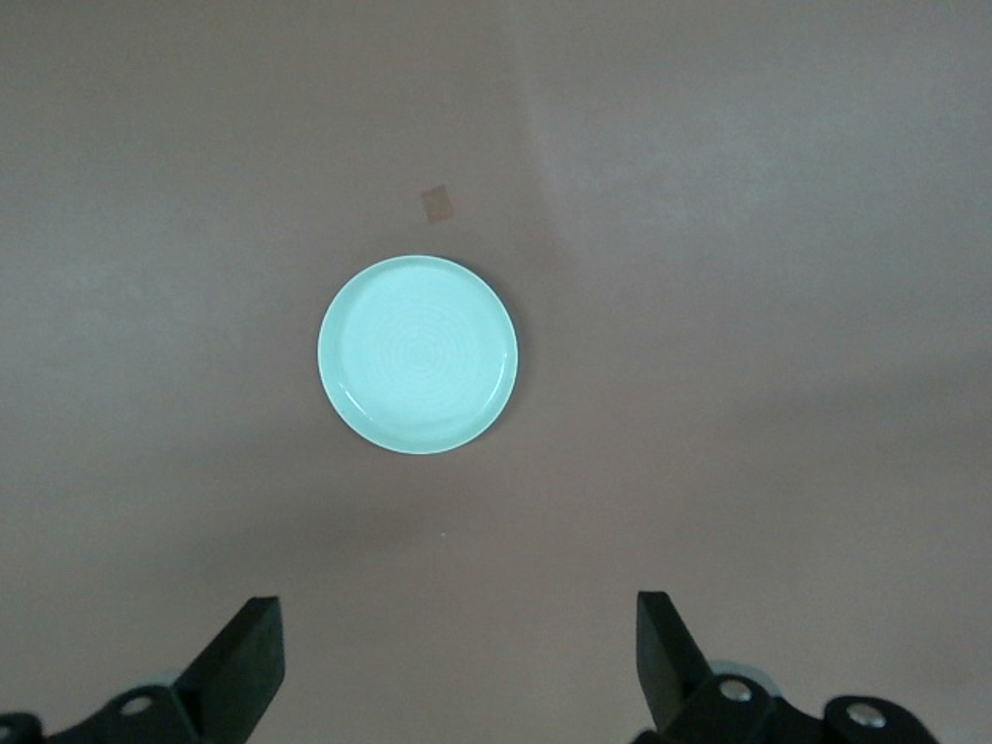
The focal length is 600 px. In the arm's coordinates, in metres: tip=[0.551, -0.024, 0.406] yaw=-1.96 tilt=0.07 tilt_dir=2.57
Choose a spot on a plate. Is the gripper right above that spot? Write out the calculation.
Plate: at (419, 340)
Spot straight below the gripper: (495, 375)
Error right in the picture ≈ -0.071 m
Error up in the picture ≈ 0.034 m
Picture right, in the arm's axes = (cos(yaw), sin(yaw)) = (cos(-1.96), sin(-1.96)) = (-0.379, -0.925)
Picture up, in the arm's axes = (-sin(yaw), cos(yaw)) = (0.925, -0.379)
Move = error right · picture right + error up · picture up = -0.071 · (-0.379, -0.925) + 0.034 · (0.925, -0.379) = (0.058, 0.053) m
Goal = tip + move = (0.551, -0.024) + (0.058, 0.053) = (0.609, 0.029) m
Length of the move = √(0.058² + 0.053²) = 0.079 m
Lined up (within 0.02 m)? 0.079 ≥ 0.02, so no
